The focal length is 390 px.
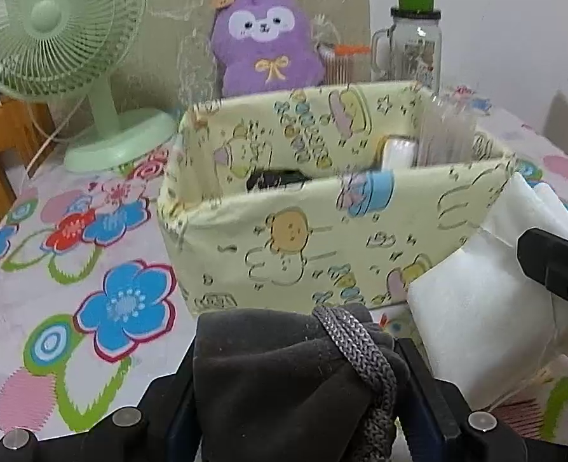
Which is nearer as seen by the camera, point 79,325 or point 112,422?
point 112,422

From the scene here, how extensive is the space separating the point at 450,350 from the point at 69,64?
0.432 meters

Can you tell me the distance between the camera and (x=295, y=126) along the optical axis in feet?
1.016

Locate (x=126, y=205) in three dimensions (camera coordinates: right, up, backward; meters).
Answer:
(-0.163, 0.027, -0.382)

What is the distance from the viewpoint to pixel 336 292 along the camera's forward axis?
0.219 m

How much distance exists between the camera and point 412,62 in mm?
487

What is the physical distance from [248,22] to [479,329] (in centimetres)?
48.4

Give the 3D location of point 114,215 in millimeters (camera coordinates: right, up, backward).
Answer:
(-172, 16, -370)

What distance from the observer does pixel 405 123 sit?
317mm

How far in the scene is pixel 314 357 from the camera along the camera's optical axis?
0.089m

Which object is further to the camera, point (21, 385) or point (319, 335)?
point (21, 385)

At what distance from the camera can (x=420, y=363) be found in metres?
0.093

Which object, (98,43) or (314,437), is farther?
(98,43)

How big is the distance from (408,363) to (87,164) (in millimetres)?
484

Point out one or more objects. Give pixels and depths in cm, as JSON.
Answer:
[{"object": "fabric bin", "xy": [336, 237], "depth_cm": 19.4}]

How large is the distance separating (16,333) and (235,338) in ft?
0.860

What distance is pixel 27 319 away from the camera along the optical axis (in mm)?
263

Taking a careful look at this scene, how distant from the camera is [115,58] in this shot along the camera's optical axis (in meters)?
0.386
